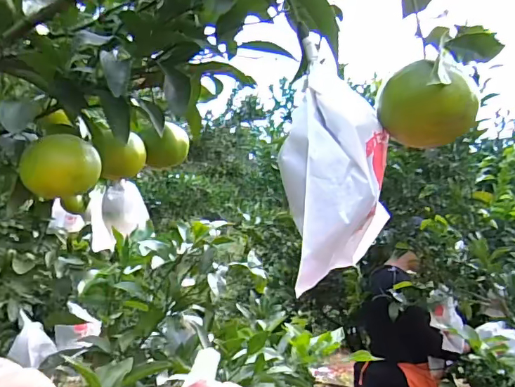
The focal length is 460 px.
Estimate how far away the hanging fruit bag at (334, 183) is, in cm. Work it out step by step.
Edges: (309, 36), (309, 289)
Actual size ≈ 18.7 cm
Size in pixels = 289 - 36 = 253 px
Distance = focal length * actual size / size in pixels = 460 * 18.7 / 253 = 34.0 cm
